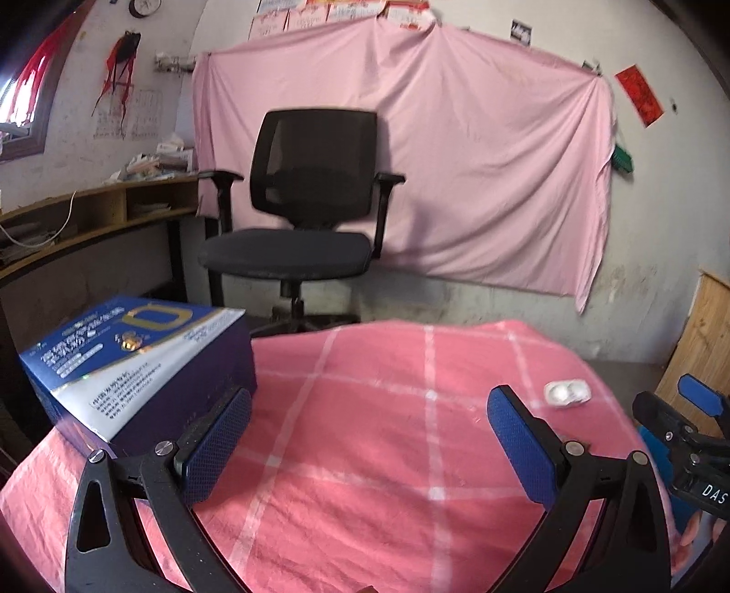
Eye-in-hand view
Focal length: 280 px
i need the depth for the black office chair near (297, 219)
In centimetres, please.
103.8
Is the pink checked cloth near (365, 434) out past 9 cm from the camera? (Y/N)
Y
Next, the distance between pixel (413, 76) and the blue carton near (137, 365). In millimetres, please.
1232
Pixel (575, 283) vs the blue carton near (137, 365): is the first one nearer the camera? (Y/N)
N
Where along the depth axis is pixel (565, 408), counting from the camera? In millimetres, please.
209
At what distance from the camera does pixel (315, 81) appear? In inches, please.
33.8
